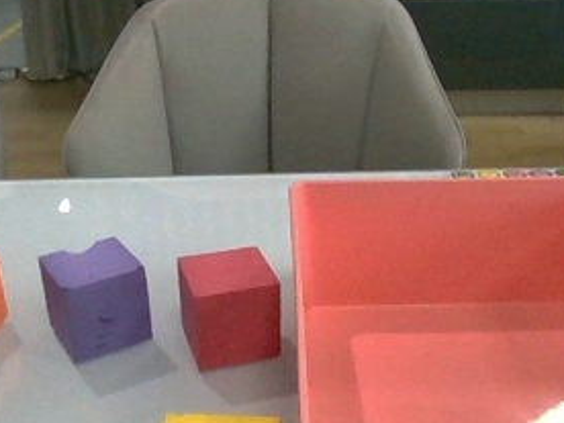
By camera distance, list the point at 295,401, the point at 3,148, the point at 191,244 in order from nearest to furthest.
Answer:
the point at 295,401 → the point at 191,244 → the point at 3,148

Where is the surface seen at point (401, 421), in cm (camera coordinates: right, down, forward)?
(7.5, 13.3, 50.5)

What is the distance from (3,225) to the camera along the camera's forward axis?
0.790m

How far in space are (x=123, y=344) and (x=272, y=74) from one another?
0.570 metres

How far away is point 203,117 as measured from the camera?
1.063m

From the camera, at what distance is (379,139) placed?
1024 mm

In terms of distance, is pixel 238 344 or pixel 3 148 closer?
pixel 238 344

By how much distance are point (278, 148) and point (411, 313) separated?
500mm

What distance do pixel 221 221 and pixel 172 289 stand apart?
0.135 meters

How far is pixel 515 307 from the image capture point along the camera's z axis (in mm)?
623

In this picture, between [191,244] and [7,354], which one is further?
[191,244]

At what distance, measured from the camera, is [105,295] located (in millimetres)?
558

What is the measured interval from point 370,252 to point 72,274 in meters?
0.218

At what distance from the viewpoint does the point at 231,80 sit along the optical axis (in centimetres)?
106.7

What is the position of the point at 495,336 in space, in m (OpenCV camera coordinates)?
(0.156, 0.091, 0.590)

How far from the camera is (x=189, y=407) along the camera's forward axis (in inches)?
20.77

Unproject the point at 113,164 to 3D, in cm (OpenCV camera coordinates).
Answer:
(-20.0, -5.4, 97.2)

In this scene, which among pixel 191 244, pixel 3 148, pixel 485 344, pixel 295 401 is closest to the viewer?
pixel 295 401

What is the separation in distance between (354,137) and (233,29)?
0.681ft

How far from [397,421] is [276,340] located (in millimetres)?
106

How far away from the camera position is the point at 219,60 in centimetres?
106.1

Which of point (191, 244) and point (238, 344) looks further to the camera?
point (191, 244)

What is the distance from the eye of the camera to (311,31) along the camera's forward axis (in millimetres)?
1054
